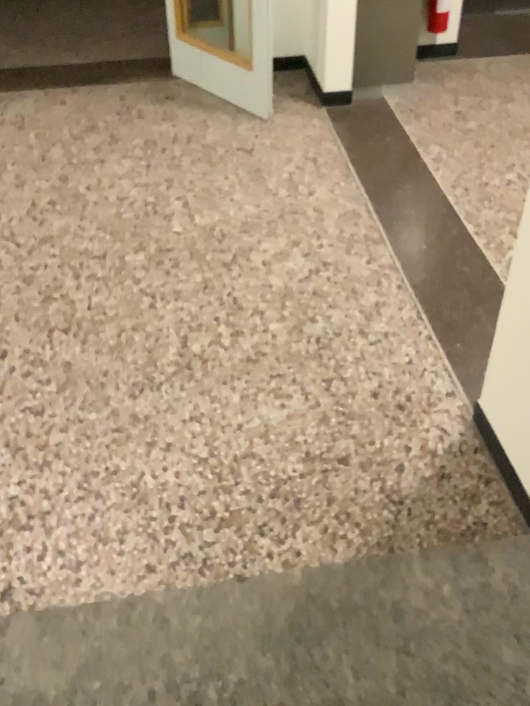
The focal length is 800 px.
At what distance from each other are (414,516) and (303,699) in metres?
0.89

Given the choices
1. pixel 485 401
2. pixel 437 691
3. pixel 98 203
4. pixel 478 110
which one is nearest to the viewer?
pixel 437 691

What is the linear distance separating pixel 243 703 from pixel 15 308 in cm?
214

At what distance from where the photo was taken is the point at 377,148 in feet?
14.5

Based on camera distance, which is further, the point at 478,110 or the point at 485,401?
the point at 478,110

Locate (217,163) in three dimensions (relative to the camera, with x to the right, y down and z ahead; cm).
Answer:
(-26, -104, 435)

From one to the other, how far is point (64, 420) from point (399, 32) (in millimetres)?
3155

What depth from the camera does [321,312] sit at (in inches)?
133

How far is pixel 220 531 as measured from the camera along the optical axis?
2.57 metres

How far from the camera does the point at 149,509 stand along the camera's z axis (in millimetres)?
2641

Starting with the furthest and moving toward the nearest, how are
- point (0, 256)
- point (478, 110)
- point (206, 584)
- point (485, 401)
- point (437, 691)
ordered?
point (478, 110) → point (0, 256) → point (485, 401) → point (206, 584) → point (437, 691)

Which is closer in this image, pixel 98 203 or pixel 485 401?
pixel 485 401

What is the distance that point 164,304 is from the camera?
344cm

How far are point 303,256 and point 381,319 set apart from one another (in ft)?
1.85

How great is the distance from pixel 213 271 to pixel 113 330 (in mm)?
570

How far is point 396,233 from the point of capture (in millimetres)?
3791

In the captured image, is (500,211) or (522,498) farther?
(500,211)

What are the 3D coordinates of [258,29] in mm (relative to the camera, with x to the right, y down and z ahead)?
(-40, -1931, 4676)

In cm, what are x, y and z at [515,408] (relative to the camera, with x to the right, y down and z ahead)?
(79, 18, 253)

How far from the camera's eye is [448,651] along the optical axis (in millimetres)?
1936

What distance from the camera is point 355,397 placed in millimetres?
2997

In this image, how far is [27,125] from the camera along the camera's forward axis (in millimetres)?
4704

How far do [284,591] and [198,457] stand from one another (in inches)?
26.5
